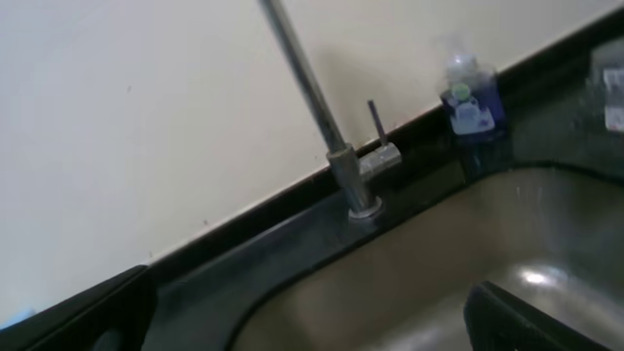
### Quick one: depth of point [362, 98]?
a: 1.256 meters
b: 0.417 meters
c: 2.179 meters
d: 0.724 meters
b

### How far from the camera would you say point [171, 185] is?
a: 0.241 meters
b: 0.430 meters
b

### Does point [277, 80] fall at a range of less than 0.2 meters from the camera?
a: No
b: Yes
a

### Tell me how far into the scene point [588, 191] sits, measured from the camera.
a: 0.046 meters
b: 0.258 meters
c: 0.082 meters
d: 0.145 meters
b

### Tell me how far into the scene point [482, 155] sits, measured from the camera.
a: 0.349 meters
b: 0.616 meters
a

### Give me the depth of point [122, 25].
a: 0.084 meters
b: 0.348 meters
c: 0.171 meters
b

